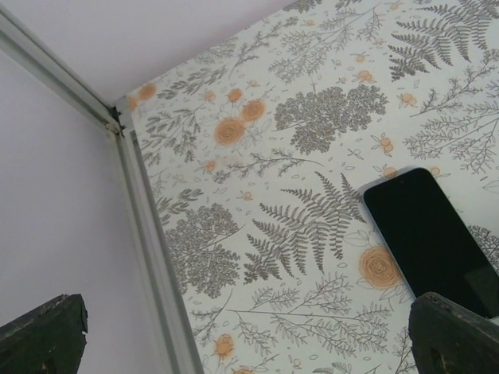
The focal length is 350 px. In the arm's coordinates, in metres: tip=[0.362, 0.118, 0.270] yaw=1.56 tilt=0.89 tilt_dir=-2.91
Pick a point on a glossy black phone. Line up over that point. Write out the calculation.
Glossy black phone: at (441, 260)
Spot straight below the gripper: (328, 334)
Offset right in the image ≈ 0.106 m
Offset up in the image ≈ 0.059 m
Image right, in the arm's axes = (cos(yaw), sin(yaw)) = (cos(1.56), sin(1.56)) = (0.011, 1.000)
Image up, in the arm's axes = (-sin(yaw), cos(yaw)) = (-1.000, 0.011)
Move = offset right × image right + offset up × image up = 0.106 × (0.011, 1.000) + 0.059 × (-1.000, 0.011) = (-0.058, 0.107) m
New position = tip + move = (0.362, 0.118) + (-0.058, 0.107) = (0.304, 0.225) m
Distance to move = √((-0.058)² + 0.107²) = 0.122 m
Lined up before the move (within 0.02 m)? 0.122 ≥ 0.02, so no
